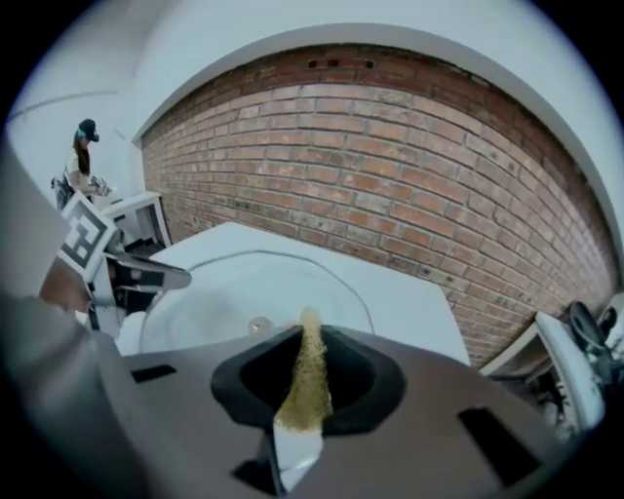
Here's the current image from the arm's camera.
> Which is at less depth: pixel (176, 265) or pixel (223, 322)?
Pretty sure it's pixel (223, 322).
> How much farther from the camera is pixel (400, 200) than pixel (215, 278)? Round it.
Pixel (400, 200) is 5 inches farther back.
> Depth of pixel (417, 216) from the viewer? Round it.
About 16 inches.
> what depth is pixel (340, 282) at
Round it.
The depth is 14 inches.
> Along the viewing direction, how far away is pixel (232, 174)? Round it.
Approximately 24 inches.
